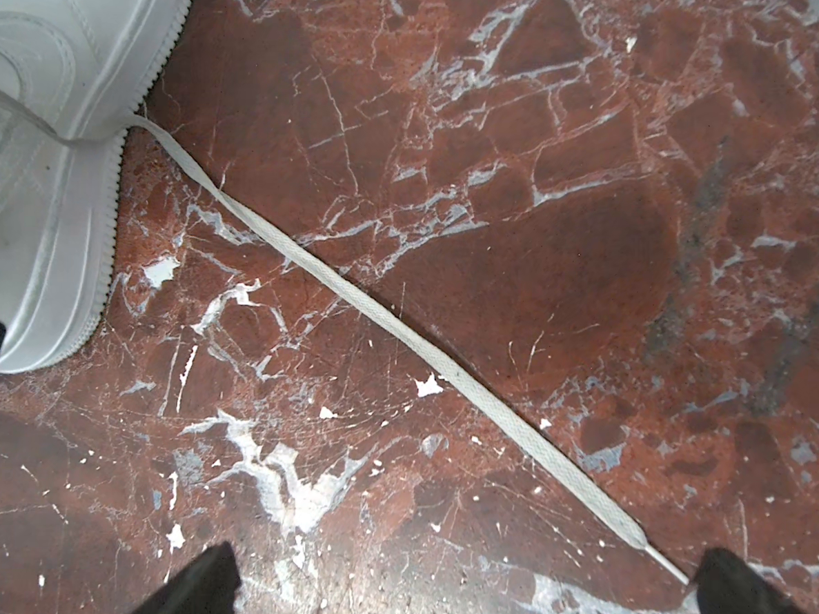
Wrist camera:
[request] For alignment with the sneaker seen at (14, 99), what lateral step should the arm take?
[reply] 18.6 cm to the left
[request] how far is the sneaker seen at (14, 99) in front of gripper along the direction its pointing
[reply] about 15.3 cm
